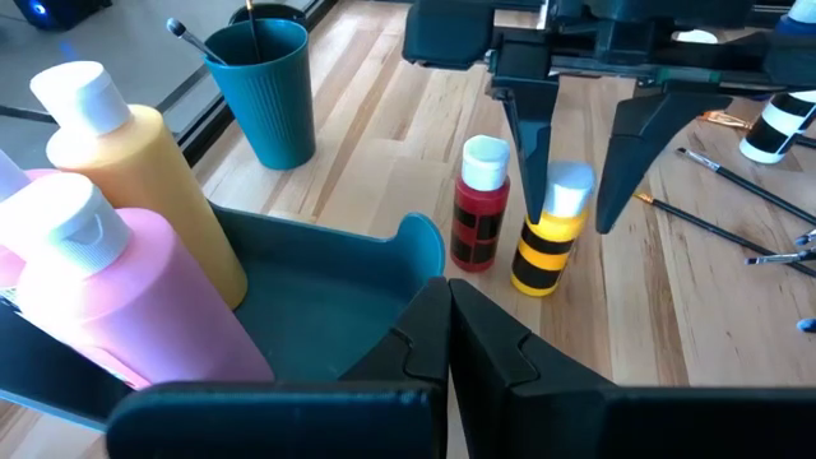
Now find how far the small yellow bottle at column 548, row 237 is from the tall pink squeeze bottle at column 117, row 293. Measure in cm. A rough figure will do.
About 21 centimetres.
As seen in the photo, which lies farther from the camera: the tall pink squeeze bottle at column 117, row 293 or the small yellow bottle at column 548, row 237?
The small yellow bottle.
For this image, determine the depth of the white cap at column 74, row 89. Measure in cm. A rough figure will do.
About 16 centimetres.
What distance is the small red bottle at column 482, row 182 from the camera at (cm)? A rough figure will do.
About 24 centimetres.
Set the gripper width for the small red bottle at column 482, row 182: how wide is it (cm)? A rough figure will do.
About 3 centimetres.
